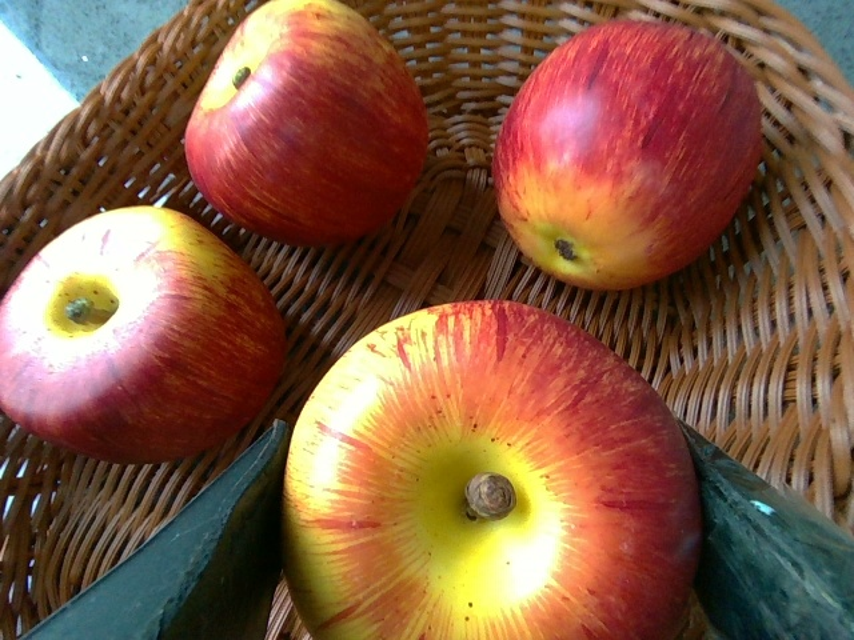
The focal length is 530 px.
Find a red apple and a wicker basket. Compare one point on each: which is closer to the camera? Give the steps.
Red apple: pixel (630, 140), depth ≈ 12.3 cm
Wicker basket: pixel (742, 339), depth ≈ 15.2 cm
Depths: 12.3 < 15.2
Closer to the camera: red apple
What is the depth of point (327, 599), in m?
0.07
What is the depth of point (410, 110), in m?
0.16
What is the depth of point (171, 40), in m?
0.17
